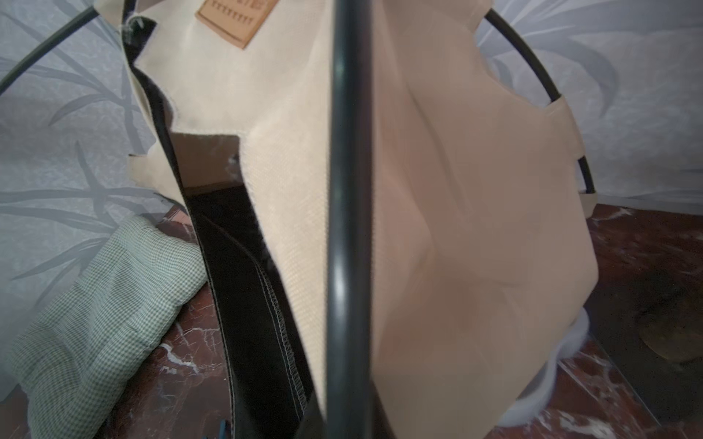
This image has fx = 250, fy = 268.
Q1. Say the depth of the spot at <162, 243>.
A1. 559 millimetres

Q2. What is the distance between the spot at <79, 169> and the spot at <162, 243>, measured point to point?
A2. 265 millimetres

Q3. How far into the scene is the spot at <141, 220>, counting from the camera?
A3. 634 millimetres

